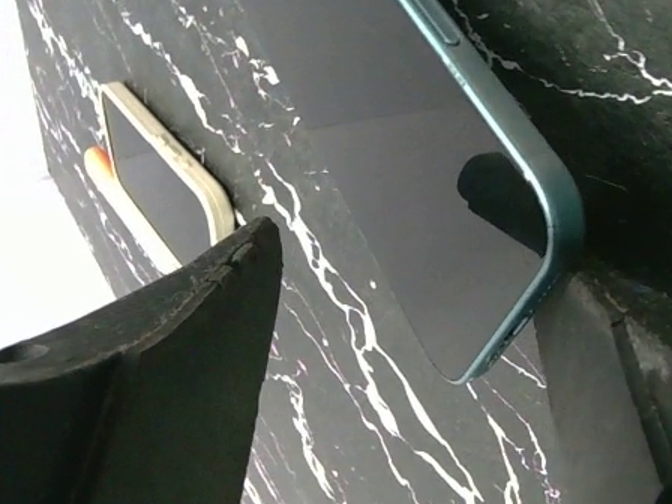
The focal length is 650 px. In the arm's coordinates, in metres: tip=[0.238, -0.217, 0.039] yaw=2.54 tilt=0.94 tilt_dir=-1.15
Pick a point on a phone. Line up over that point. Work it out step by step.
Phone: pixel (453, 182)
Going straight down, the gripper lands at: (419, 227)
Error right in the image ≈ 0.014 m
Error up in the image ≈ 0.019 m
Image right, in the arm's axes = (cos(yaw), sin(yaw)) = (cos(2.54), sin(2.54)) = (-0.824, 0.566)
Image up, in the arm's axes = (-sin(yaw), cos(yaw)) = (-0.566, -0.824)
Move = error right × image right + error up × image up = 0.014 × (-0.824, 0.566) + 0.019 × (-0.566, -0.824) = (-0.022, -0.008) m
New position = tip + move = (0.238, -0.217) + (-0.022, -0.008) = (0.216, -0.225) m
Distance to move = √((-0.022)² + (-0.008)²) = 0.023 m
Already lined up (within 0.02 m)? 0.023 ≥ 0.02, so no
